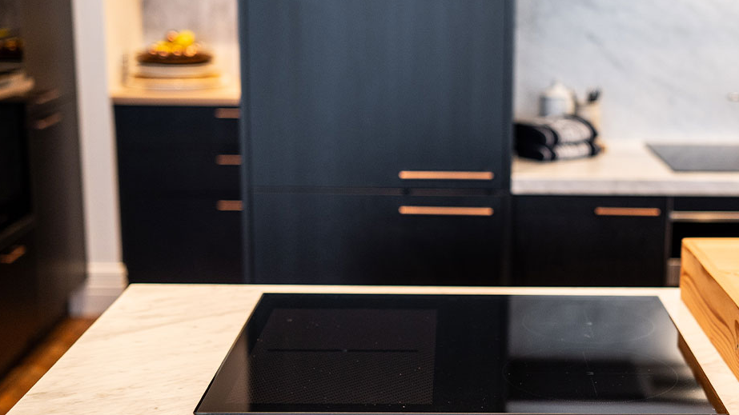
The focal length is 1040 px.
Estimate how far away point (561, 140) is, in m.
3.109
